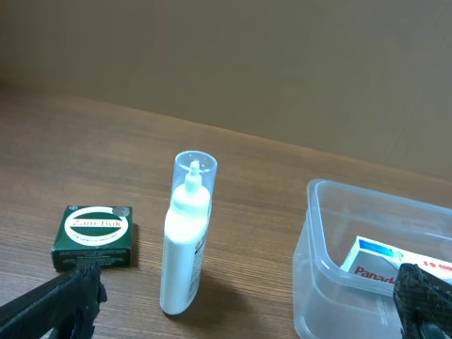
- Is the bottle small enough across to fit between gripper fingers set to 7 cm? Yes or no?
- yes
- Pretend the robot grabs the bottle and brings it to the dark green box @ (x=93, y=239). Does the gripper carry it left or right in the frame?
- left
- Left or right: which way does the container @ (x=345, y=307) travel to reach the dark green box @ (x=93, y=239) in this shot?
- left
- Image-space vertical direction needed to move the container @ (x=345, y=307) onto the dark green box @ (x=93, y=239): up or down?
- up
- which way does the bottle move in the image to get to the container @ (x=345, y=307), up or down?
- down
